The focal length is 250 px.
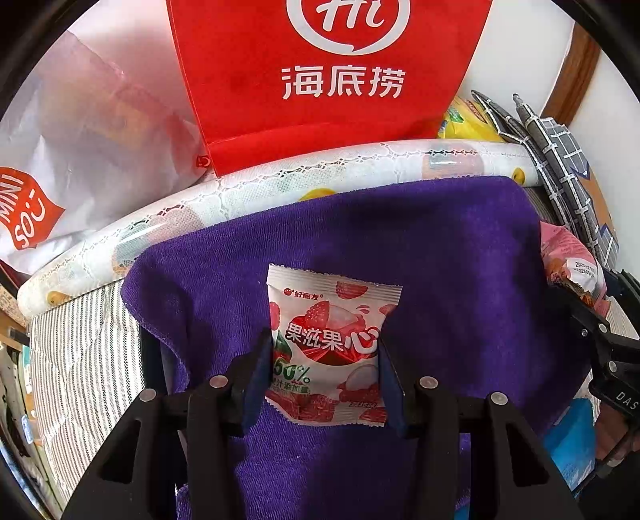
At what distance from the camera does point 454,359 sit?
0.462 ft

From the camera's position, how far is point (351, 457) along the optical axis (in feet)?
0.375

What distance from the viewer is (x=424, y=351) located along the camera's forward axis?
144 mm

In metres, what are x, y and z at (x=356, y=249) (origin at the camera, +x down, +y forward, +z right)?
(-0.016, 0.171, 0.022)

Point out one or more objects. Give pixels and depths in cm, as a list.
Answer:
- purple towel (439, 248): 17.6 cm

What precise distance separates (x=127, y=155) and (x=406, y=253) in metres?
0.222

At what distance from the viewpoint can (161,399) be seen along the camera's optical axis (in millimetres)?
61

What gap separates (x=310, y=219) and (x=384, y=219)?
56 mm

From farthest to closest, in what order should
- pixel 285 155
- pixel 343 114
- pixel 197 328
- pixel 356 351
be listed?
pixel 285 155 > pixel 343 114 > pixel 197 328 > pixel 356 351

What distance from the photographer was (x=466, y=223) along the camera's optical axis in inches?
7.44

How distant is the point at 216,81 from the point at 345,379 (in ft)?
0.625

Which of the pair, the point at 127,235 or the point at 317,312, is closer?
the point at 317,312

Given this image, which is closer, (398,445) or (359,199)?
(398,445)

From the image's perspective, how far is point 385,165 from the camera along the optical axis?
0.163 metres

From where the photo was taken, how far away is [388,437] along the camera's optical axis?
0.394 ft

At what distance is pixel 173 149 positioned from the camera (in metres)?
0.166

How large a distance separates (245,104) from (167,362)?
0.177 meters

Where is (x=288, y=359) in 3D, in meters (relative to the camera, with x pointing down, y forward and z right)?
(0.036, 0.096, -0.015)
